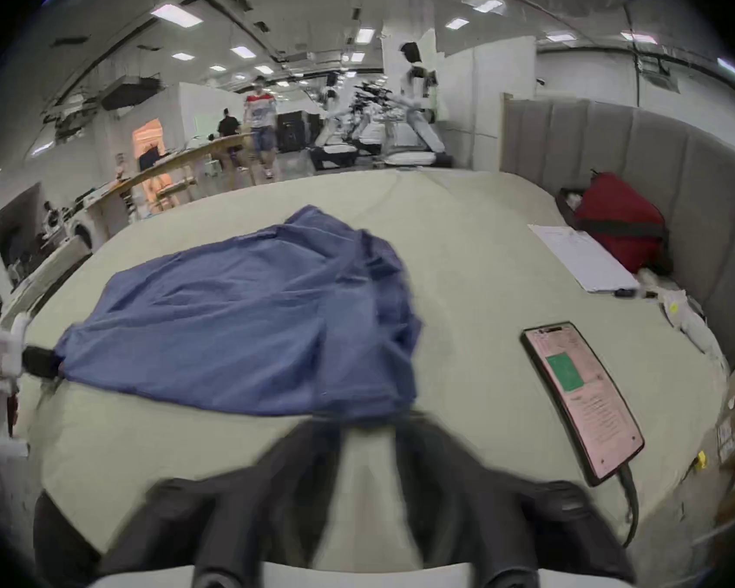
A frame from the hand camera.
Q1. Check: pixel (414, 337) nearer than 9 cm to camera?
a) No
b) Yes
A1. a

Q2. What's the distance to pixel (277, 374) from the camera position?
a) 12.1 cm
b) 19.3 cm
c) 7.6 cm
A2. b

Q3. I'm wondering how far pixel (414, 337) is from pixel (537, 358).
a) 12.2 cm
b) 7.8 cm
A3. a

